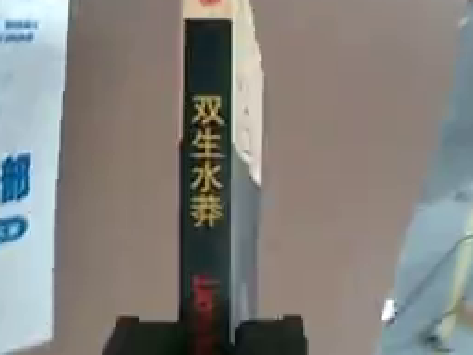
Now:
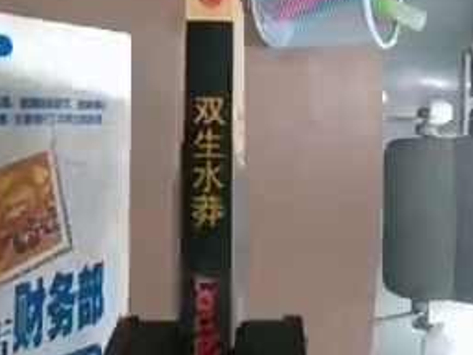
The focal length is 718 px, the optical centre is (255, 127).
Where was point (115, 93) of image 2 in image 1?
[48, 14]
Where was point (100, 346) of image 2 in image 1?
[24, 218]
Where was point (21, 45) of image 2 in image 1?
out of view
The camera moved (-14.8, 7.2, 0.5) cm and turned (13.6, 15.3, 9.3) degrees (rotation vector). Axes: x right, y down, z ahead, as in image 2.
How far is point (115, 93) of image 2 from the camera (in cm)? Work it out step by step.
Match in image 1: (48, 14)
Lens distortion: small
Without the rotation = (48, 14) rotated by (-13.6, -15.3, -9.3) degrees = (-185, 239)
Disparity in x = -185 − 115 = -300 px
Pixels from centre = -185 − 255 = -440 px
Depth = (focal length × move right − pixels from centre × move ahead) ÷ disparity = (718 × (-14.8) − (-440) × 0.5) ÷ (-300) = (-10626.4 − (-220)) ÷ (-300) = -10406.4 ÷ (-300) = 34.7 cm
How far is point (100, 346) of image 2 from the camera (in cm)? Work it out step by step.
Match in image 1: (24, 218)
Lens distortion: small
Without the rotation = (24, 218) rotated by (-13.6, -15.3, -9.3) degrees = (-203, 490)
Disparity in x = -203 − 100 = -303 px
Pixels from centre = -203 − 255 = -458 px
Depth = (focal length × move right − pixels from centre × move ahead) ÷ disparity = (718 × (-14.8) − (-458) × 0.5) ÷ (-303) = (-10626.4 − (-229)) ÷ (-303) = -10397.4 ÷ (-303) = 34.3 cm
